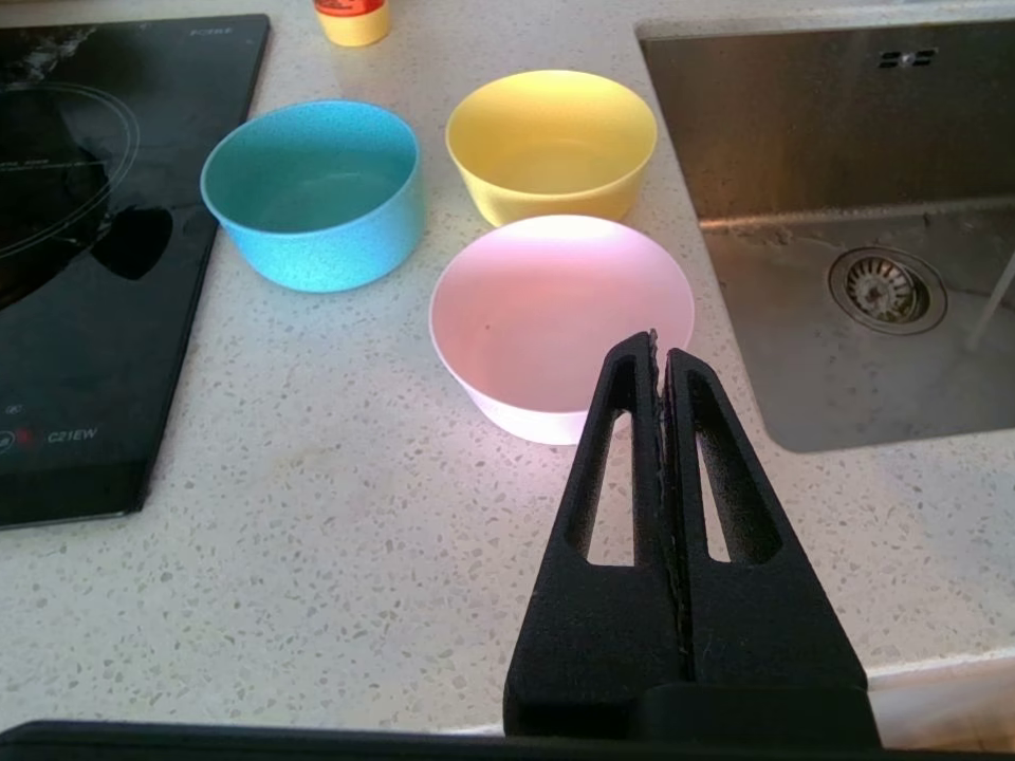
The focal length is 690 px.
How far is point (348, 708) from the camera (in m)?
0.263
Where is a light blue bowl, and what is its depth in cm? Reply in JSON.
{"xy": [310, 178], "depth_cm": 41.8}
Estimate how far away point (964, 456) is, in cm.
32.6
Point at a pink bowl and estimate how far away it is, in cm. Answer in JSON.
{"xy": [564, 283], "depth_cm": 36.9}
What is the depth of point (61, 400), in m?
0.338
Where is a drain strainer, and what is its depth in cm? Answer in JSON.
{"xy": [887, 292], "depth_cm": 71.1}
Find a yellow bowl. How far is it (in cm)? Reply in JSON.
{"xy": [549, 135], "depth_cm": 45.0}
